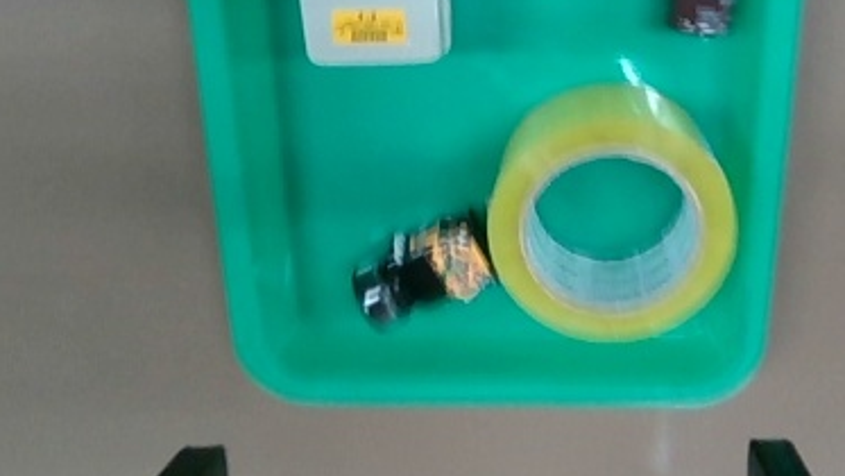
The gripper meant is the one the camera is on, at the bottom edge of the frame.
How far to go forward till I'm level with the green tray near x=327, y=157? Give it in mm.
Approximately 270 mm.
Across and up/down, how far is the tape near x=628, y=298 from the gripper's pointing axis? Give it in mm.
Right: 48 mm and down: 40 mm.
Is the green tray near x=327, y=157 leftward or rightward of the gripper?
Left.
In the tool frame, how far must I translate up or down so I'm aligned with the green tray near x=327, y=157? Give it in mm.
Up: 24 mm.
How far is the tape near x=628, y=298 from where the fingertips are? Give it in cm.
Approximately 25.5 cm.
